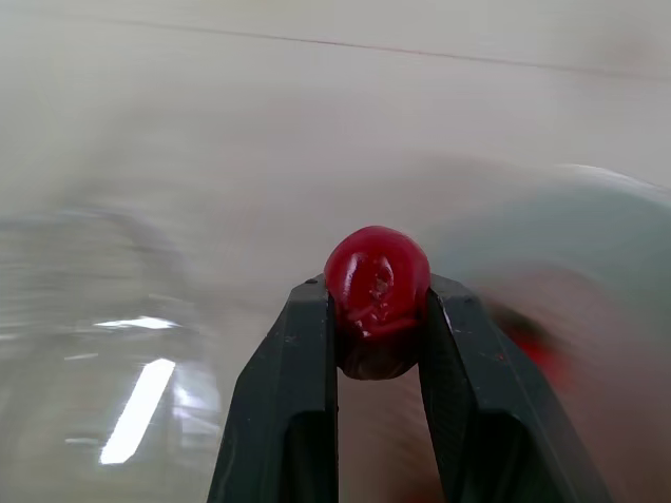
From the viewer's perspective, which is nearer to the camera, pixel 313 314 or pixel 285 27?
pixel 313 314

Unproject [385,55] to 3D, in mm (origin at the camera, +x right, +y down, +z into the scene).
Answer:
(35, -137, 290)

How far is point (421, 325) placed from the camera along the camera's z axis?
3.11 inches

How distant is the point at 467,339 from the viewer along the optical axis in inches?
2.56

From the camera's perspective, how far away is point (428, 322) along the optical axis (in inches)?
3.09

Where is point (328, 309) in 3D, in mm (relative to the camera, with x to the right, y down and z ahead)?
(-1, 10, 75)

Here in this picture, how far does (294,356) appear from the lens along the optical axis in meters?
0.06

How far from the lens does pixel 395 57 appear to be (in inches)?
11.34

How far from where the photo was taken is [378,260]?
0.08 meters

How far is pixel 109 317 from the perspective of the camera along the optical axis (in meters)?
0.21

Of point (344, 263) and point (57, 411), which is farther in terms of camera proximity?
point (57, 411)

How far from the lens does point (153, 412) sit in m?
0.19

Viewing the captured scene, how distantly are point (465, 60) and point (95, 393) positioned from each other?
0.29 m

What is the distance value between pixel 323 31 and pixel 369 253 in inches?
11.06

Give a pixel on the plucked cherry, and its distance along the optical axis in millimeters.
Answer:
(377,275), 80 millimeters

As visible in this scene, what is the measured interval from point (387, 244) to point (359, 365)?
24mm

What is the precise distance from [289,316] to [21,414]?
7.83 inches

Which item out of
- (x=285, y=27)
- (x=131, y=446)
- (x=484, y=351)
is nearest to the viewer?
(x=484, y=351)
